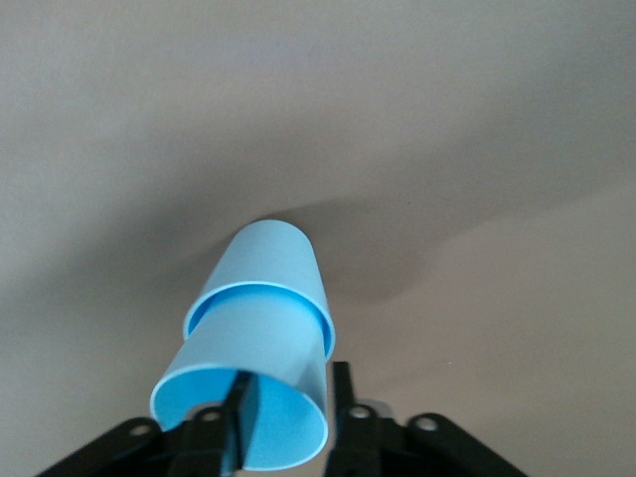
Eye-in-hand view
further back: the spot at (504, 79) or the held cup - The spot at (504, 79).
